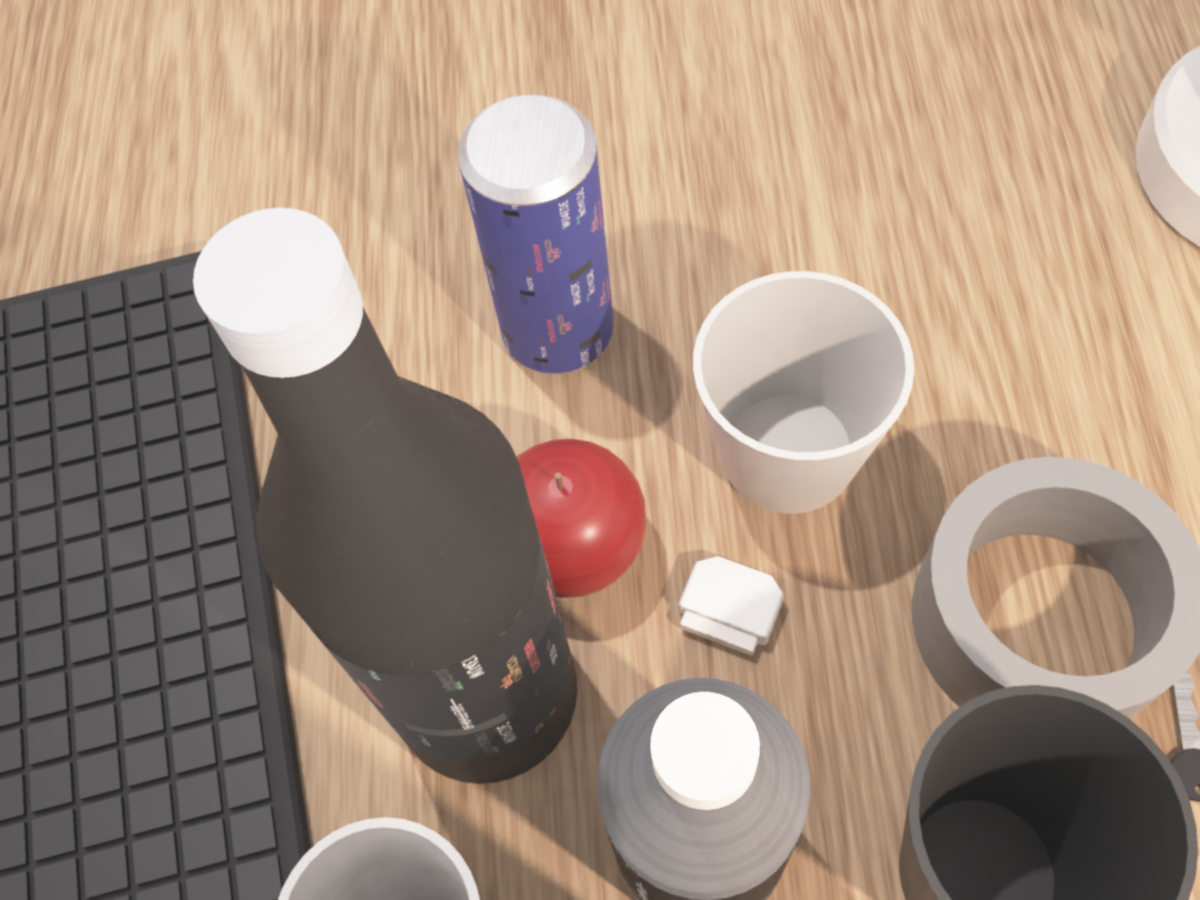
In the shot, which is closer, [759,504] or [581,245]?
[581,245]

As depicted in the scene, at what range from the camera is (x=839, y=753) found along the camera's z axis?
498mm

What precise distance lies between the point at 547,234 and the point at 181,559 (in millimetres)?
210

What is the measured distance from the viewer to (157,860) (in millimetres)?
479

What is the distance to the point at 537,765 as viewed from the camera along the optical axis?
0.50m

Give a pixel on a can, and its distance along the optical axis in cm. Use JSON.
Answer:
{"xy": [540, 229], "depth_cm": 48.1}

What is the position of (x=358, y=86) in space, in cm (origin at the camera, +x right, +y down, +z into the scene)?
(-12.9, -19.4, 67.1)

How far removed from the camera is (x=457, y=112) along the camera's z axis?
0.66 m

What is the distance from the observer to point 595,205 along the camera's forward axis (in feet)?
1.62

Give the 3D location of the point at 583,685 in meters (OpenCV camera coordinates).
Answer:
(-0.007, 0.097, 0.516)

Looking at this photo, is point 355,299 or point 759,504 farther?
point 759,504

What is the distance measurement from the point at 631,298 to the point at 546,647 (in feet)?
0.75

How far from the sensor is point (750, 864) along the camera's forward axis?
0.37 m

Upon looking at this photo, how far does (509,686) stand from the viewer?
16.10 inches

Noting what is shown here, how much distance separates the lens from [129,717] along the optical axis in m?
0.51

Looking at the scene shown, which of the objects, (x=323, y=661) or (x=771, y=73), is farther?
(x=771, y=73)

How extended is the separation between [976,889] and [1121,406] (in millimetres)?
224

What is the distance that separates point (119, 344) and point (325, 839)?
28.9 cm
